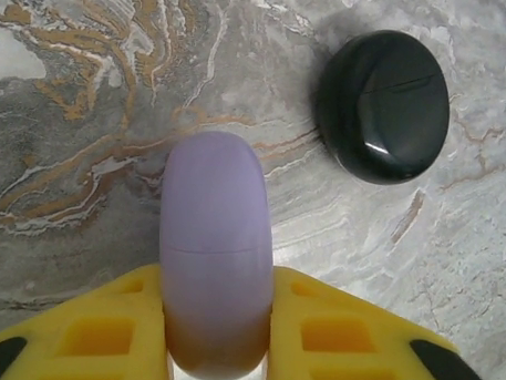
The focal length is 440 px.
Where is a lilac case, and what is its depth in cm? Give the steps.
Pixel: (215, 208)
Edge pixels: (159, 256), (271, 256)
Apparent size = 271 - 159 = 112 px
True size ~ 1.9 cm
Distance = focal length * true size / apparent size = 440 * 1.9 / 112 = 7.5 cm
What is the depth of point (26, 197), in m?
0.098
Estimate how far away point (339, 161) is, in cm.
13.5
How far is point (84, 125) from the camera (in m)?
0.105
